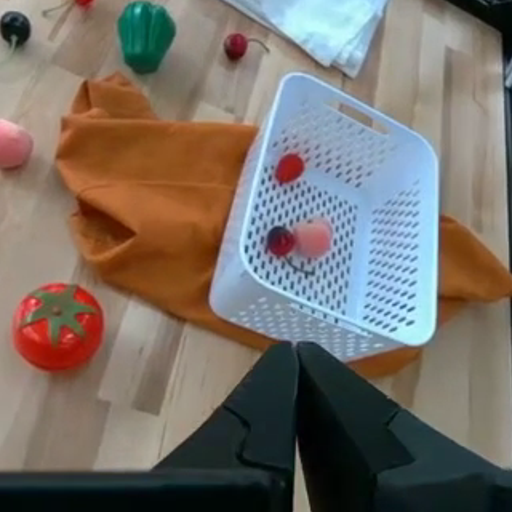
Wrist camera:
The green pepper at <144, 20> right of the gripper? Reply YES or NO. NO.
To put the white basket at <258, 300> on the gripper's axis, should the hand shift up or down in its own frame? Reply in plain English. For pointing at the white basket at <258, 300>, the required vertical shift in gripper coordinates is down.
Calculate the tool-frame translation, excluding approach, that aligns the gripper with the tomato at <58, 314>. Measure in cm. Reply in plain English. Aligning the claw with the tomato at <58, 314> in gripper coordinates takes 12.9 cm to the left and 7.0 cm down.
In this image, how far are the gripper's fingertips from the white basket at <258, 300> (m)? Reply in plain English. The Euclidean distance from the gripper fingertips to the white basket at <258, 300> is 0.219 m.
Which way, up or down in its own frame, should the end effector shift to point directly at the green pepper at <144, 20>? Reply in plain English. In the end effector's frame, pointing straight at the green pepper at <144, 20> requires the gripper to move up.
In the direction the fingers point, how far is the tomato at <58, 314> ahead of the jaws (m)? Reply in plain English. The axial distance from the jaws to the tomato at <58, 314> is 0.186 m.
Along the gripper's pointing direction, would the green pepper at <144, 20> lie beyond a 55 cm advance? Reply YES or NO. NO.
